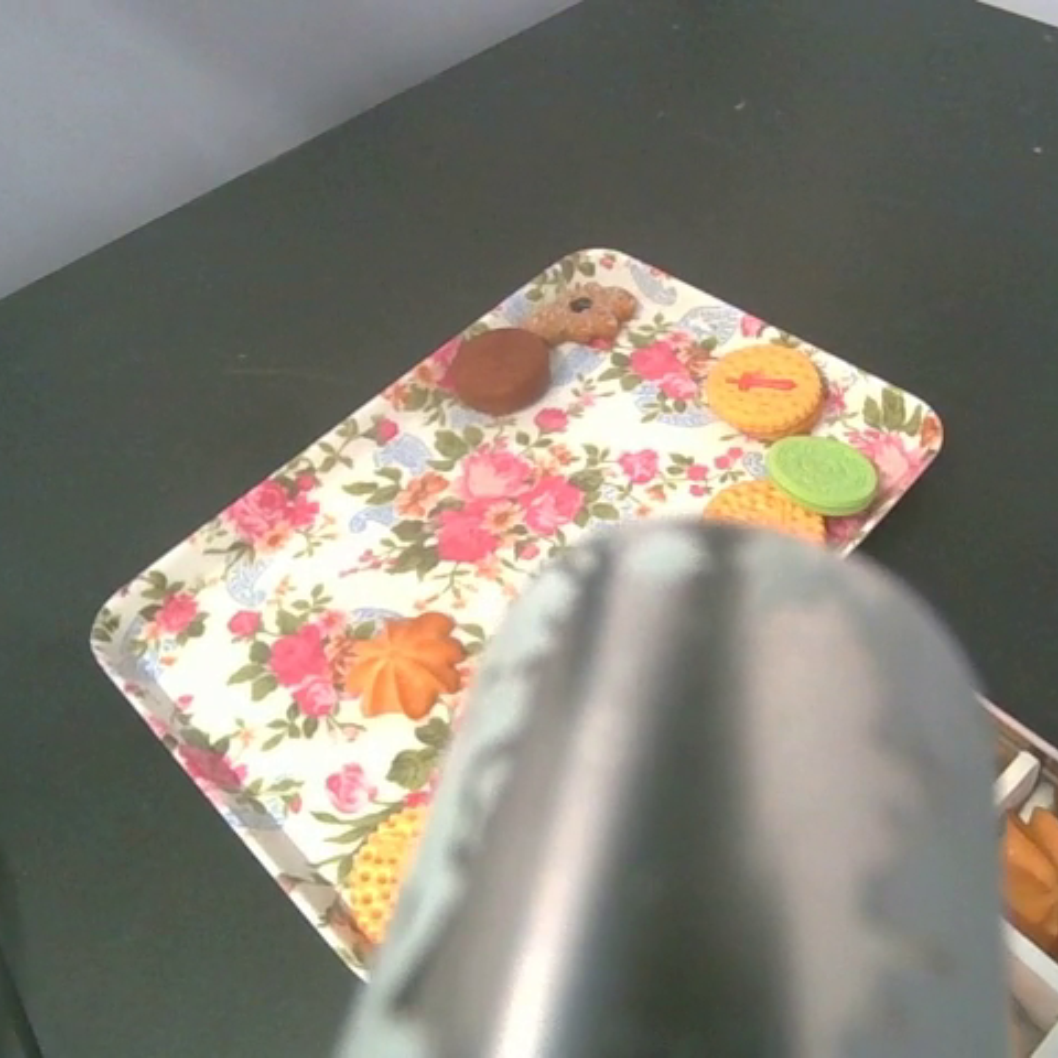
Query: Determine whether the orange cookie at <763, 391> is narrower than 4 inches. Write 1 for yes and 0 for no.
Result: 1
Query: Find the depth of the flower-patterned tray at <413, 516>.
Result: ~40.2 centimetres
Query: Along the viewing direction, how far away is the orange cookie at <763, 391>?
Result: ~40.3 centimetres
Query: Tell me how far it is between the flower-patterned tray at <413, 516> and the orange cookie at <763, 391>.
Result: ~15.7 centimetres
